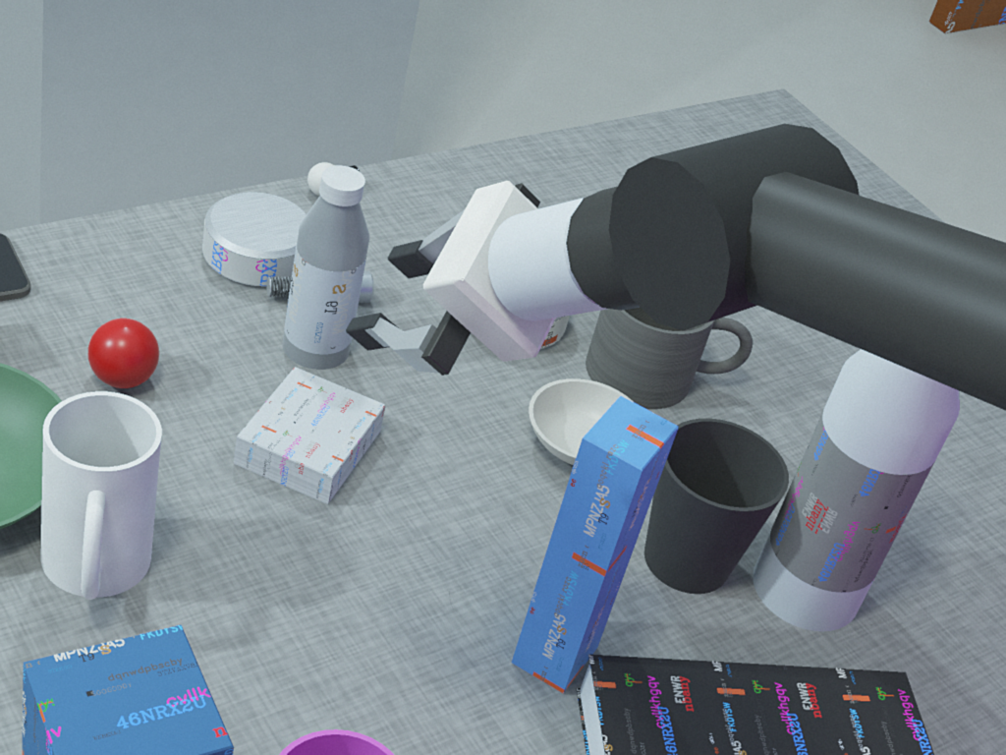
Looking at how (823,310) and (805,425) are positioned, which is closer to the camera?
(823,310)

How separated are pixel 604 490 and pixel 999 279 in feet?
1.379

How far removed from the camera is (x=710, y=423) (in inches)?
42.64

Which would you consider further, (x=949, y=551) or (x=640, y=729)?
(x=949, y=551)

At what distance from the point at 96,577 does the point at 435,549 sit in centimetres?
24.1

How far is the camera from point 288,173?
97.82 inches

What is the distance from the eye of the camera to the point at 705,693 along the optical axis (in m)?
0.981

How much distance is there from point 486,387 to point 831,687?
352 millimetres

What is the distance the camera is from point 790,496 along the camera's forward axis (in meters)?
1.058

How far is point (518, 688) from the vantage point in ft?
3.277

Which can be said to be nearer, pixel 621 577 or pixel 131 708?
pixel 131 708

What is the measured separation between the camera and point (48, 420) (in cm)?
93.9

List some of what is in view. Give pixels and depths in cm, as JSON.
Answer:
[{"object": "mug", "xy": [98, 494], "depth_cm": 92.3}]

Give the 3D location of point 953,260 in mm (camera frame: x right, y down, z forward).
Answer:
(145, -38, 517)

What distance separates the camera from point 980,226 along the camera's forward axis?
3.208 meters

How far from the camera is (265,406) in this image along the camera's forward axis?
3.630 ft

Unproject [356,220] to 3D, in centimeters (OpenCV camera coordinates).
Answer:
(-10.2, -10.9, 111.8)

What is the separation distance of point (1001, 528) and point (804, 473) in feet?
0.822
